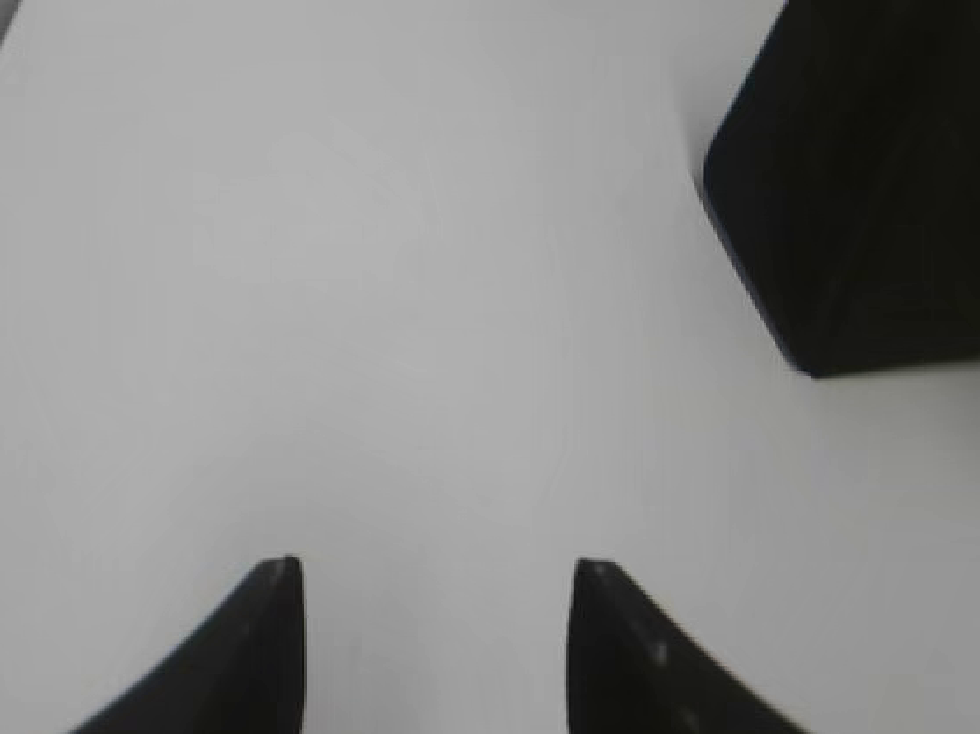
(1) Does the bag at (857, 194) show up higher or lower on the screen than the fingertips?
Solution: Higher.
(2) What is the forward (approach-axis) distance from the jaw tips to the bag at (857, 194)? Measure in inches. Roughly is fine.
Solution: ~11 inches.
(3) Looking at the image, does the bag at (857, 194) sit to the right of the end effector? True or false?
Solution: True.
